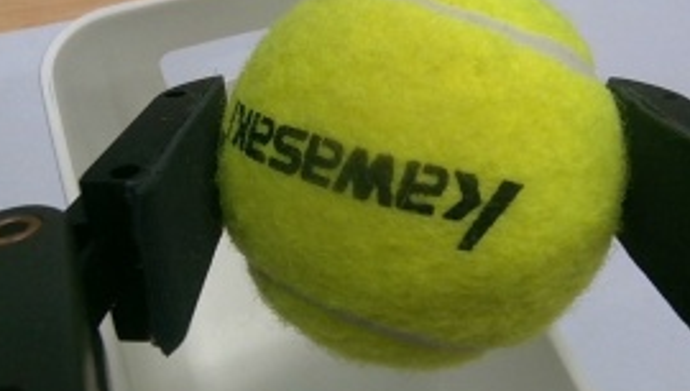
distance camera the spot at column 60, row 111
Roughly is fine. Reply in plain English.
In this image, the depth of the spot at column 60, row 111 is roughly 15 cm.
Depth of the spot at column 231, row 200 from the viewer? Roughly is fine. Reply in plain English.
Along the camera's viewing axis, the spot at column 231, row 200 is 10 cm out.
Distance from the spot at column 382, row 215 to the spot at column 537, row 100? Roughly is fine. Reply in plain English.
Taking depth into account, the spot at column 537, row 100 and the spot at column 382, row 215 are 3 cm apart.
Estimate depth: the spot at column 387, row 37. Roughly is fine. Reply in plain English.
Looking through the camera, the spot at column 387, row 37 is about 8 cm away.
Give the depth of the spot at column 537, row 100 relative to the camera. Roughly is fine. Reply in plain English.
In this image, the depth of the spot at column 537, row 100 is roughly 8 cm.
Given the spot at column 19, row 39 and the spot at column 499, row 136, return the one closer to the camera. Reply in plain English.
Comparing the spot at column 19, row 39 and the spot at column 499, row 136, the smaller distance from the camera belongs to the spot at column 499, row 136.
The spot at column 382, row 215 — depth? Roughly is fine. Reply in plain English.
The camera sees the spot at column 382, row 215 at a depth of 8 cm.
What distance separates the spot at column 499, row 136 from the spot at column 60, row 111? Roughly is fine. Reply in plain English.
The Euclidean distance from the spot at column 499, row 136 to the spot at column 60, row 111 measures 12 cm.
